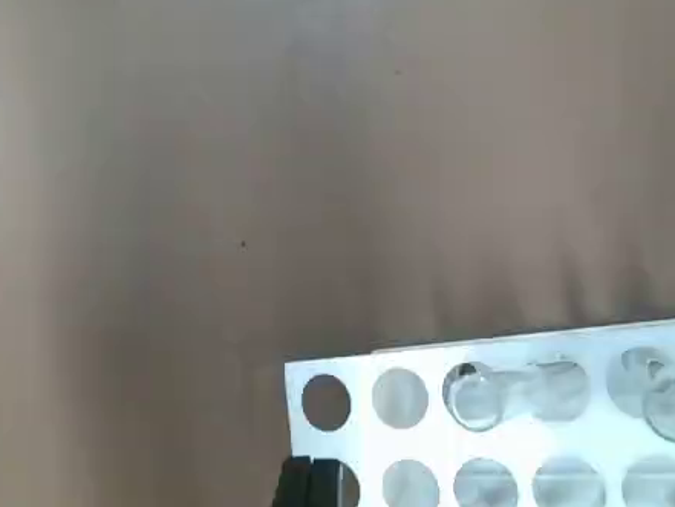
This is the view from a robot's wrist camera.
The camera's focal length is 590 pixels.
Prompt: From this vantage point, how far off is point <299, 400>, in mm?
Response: About 241mm.

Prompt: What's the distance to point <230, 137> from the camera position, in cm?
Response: About 38.5cm.

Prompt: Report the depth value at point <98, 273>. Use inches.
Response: About 16.9in.

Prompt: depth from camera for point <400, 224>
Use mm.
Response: About 326mm.

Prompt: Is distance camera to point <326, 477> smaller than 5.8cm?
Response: Nope.

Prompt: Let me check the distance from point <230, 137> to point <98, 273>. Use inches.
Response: About 5.6in.

